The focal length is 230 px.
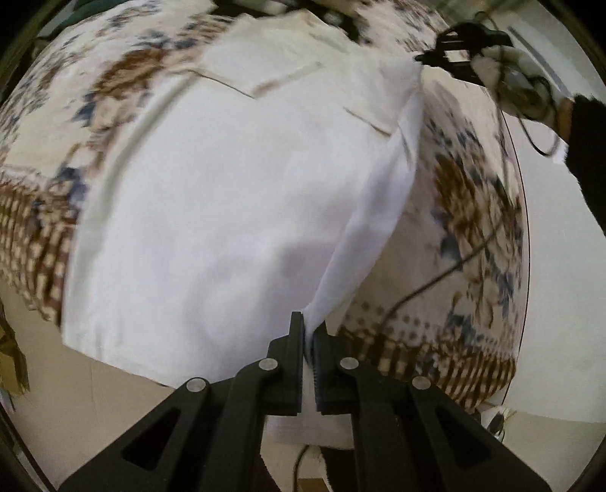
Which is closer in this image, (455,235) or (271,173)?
(271,173)

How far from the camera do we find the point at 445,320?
0.844 ft

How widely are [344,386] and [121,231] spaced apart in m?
0.237

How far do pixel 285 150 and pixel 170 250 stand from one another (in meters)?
0.156

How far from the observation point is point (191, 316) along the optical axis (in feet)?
0.589

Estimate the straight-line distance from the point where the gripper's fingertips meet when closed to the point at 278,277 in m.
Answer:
0.073

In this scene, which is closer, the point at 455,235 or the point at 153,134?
the point at 153,134

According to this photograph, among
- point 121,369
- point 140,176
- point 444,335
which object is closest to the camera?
point 121,369

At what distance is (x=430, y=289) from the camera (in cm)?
25.6

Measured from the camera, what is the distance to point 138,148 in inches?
7.60

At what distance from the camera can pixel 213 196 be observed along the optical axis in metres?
0.207

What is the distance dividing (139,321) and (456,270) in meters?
0.381

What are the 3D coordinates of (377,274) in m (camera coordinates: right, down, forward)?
(0.078, 0.020, 0.240)

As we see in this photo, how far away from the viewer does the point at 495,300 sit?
0.958ft

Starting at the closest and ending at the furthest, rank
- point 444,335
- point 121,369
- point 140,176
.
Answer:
point 121,369, point 140,176, point 444,335

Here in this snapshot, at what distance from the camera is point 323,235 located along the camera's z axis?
21.3 centimetres

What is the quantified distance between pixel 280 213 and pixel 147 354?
187 millimetres

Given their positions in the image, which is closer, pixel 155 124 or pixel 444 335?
pixel 155 124

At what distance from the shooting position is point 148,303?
175mm

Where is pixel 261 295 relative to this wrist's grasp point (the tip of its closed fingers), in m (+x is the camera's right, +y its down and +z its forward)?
(-0.037, -0.001, 0.062)

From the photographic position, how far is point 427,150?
0.945 ft

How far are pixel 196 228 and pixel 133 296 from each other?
0.304 ft

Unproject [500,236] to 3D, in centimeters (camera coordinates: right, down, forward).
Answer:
(36.4, -3.6, 31.5)

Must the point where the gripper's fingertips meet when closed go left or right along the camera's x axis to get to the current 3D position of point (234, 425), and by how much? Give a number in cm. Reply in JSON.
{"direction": "left", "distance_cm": 1.9}

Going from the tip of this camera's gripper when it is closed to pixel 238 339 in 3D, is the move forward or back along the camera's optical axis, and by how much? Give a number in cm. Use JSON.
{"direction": "forward", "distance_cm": 5.1}

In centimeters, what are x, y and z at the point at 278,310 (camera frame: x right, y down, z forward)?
(-2.3, 4.7, 19.3)
